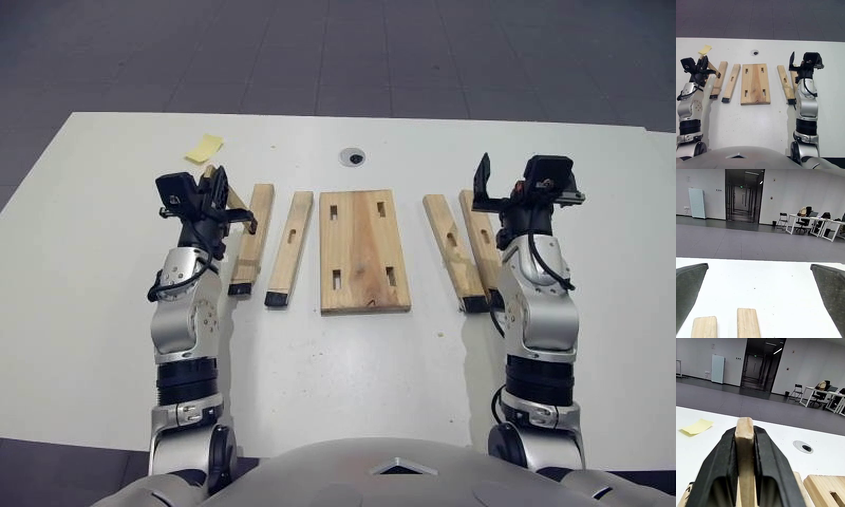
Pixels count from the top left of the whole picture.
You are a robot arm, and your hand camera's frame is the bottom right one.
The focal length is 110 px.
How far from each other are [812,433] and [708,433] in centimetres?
40.9

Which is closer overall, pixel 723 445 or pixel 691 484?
pixel 723 445

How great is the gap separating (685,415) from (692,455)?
0.689 ft

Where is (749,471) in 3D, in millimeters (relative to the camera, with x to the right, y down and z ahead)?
(-8, 36, 75)

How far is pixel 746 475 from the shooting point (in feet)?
0.252

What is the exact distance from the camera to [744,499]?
0.293 feet

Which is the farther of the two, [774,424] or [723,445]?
[774,424]

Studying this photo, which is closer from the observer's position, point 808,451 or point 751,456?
point 751,456

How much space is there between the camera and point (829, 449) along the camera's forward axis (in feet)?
1.260

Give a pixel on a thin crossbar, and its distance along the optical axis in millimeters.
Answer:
(745,453), 70 millimeters

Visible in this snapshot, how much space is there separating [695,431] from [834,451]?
1.457 feet

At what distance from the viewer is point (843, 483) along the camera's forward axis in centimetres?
21.2

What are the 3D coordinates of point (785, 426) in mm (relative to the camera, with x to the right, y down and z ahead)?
(106, 18, 473)

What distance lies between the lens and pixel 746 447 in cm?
6.8

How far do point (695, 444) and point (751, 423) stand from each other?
0.746 feet

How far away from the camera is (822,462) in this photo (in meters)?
0.310

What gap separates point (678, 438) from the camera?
25.0cm

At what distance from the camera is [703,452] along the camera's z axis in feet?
0.757
